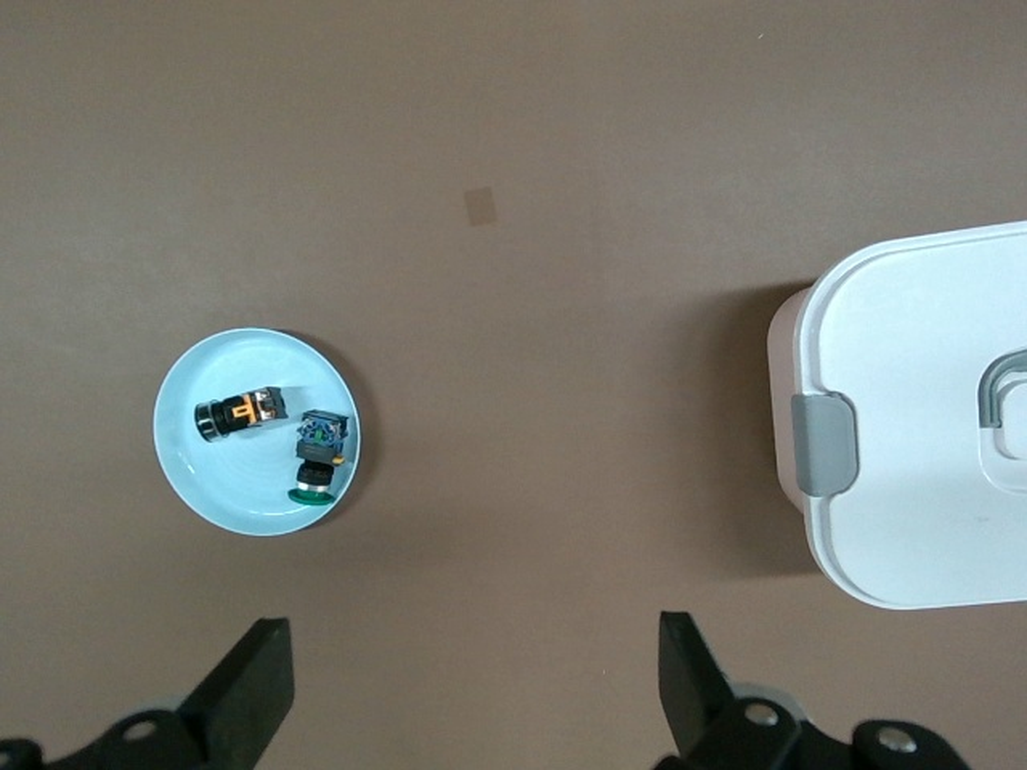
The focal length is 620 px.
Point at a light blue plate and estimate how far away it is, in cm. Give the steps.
Position in the image: (233, 480)
Edge pixels: (154, 432), (360, 432)
Size in pixels = 360 - 154 = 206 px
Physical size: about 18.5 cm
Distance = focal length * physical size / size in pixels = 620 * 18.5 / 206 = 55.7 cm
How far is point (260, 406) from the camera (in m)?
0.525
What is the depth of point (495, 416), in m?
0.550
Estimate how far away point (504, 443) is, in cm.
55.2
